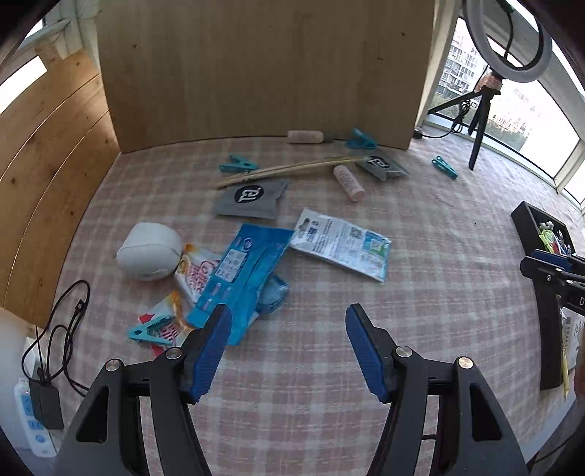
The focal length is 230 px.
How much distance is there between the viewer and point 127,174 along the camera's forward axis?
0.987 ft

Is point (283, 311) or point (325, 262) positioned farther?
point (325, 262)

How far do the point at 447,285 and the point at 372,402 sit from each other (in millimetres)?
159

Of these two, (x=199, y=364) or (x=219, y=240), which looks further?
(x=219, y=240)

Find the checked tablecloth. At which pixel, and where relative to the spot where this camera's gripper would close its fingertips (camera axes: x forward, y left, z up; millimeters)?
(329, 329), offset (67, -37, -41)

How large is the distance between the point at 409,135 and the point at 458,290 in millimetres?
263

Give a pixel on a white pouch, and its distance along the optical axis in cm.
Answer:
[150, 251], 17.8 cm

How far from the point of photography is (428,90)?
0.30 meters

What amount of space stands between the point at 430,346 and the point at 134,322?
0.32 m

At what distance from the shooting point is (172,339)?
18.1 cm

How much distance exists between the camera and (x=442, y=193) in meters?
0.29

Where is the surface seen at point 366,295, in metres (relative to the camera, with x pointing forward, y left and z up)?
(0.214, -0.078, -0.048)

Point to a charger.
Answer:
(45,399)

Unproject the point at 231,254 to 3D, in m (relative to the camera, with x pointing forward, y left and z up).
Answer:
(0.227, 0.060, -0.007)

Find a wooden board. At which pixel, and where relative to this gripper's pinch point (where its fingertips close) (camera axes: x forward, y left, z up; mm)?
(263,69), offset (114, 36, 288)

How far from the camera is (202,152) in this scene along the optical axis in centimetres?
31.7

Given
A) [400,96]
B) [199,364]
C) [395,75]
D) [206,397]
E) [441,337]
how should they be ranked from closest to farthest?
[199,364]
[206,397]
[441,337]
[395,75]
[400,96]

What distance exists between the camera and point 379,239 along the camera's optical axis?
0.785ft

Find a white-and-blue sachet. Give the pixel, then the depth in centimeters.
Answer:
(342, 243), 23.2 centimeters

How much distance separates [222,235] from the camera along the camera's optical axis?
0.24 m

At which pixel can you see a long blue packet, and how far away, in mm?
(241,275), 209 mm

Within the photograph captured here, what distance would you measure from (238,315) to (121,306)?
0.15m

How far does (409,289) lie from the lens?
8.52 inches
